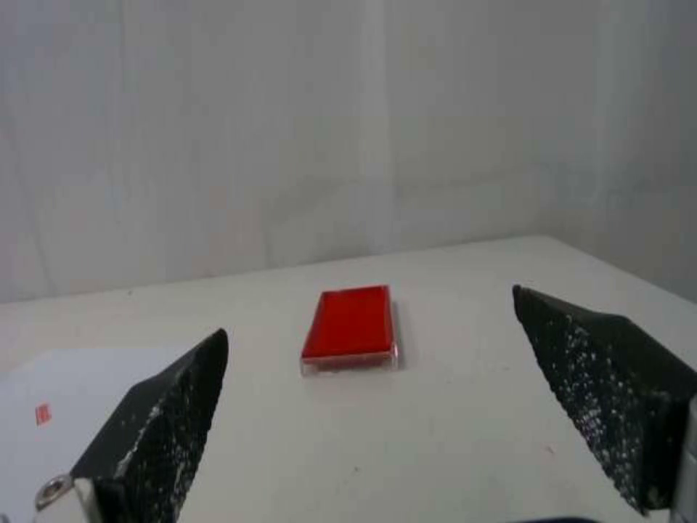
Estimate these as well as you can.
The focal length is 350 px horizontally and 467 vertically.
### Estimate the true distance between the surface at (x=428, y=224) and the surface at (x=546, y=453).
16.1 in

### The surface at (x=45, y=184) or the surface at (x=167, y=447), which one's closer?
The surface at (x=167, y=447)

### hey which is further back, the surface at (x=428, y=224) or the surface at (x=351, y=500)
The surface at (x=428, y=224)

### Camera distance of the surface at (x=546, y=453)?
9.1 in

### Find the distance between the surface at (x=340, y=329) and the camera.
14.8 in

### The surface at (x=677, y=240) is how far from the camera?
23.1 in

